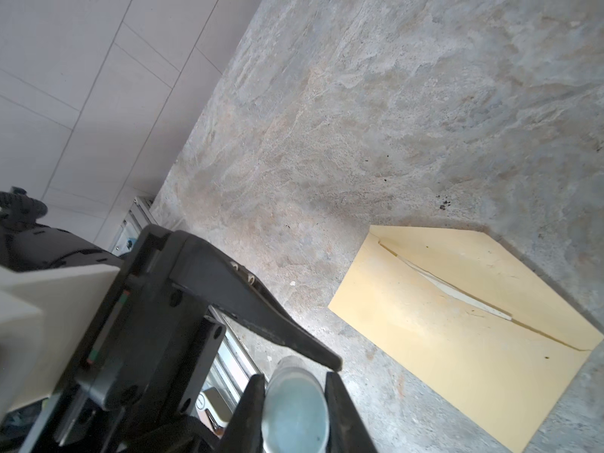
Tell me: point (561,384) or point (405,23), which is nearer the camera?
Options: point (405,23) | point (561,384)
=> point (561,384)
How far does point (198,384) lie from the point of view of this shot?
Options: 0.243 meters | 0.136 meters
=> 0.136 meters
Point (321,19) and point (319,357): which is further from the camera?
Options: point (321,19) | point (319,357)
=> point (321,19)
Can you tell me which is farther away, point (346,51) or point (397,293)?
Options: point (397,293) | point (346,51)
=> point (346,51)
